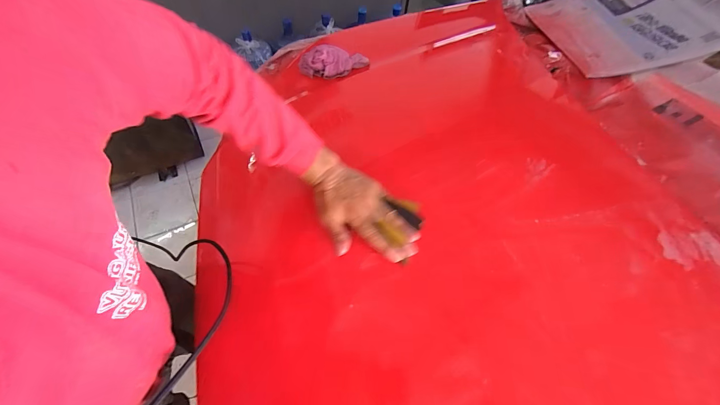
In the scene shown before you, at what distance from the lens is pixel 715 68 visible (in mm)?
571

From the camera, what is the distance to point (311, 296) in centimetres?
43.7

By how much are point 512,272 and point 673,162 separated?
14.95 inches

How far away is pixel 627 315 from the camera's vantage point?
397mm

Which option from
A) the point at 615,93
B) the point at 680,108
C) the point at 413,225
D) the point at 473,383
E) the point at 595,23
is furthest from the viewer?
the point at 595,23

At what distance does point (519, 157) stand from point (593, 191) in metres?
0.124

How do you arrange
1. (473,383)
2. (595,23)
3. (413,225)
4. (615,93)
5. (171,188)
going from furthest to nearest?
(171,188)
(595,23)
(615,93)
(413,225)
(473,383)

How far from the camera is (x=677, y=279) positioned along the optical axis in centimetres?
41.8

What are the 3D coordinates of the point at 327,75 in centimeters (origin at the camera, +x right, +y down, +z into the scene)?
(-7.9, -30.4, 72.3)

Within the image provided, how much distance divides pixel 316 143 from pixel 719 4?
884 mm

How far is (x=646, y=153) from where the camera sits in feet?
1.789

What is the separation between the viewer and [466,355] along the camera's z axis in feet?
1.254

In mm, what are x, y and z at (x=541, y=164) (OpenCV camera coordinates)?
(317, -67, 529)

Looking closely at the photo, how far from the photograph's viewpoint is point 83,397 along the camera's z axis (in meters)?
0.238

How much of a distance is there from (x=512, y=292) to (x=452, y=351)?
11.9 cm

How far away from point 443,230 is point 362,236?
12.4 cm

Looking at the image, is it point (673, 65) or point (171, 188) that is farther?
point (171, 188)

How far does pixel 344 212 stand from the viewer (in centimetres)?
45.8

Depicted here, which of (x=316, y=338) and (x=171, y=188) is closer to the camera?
(x=316, y=338)

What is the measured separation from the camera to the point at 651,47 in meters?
0.635

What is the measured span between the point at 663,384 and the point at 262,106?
23.48 inches

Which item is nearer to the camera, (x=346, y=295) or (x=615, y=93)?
(x=346, y=295)

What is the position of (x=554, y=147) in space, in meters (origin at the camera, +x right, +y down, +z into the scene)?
(0.353, -0.100, 0.550)
